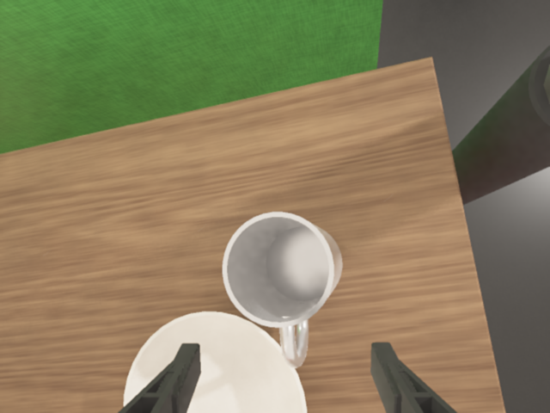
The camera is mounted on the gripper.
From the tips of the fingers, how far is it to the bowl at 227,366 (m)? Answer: ~0.228 m
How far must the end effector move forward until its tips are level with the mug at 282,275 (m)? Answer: ~0.201 m
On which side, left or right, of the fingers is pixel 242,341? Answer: left
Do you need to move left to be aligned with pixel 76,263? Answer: yes
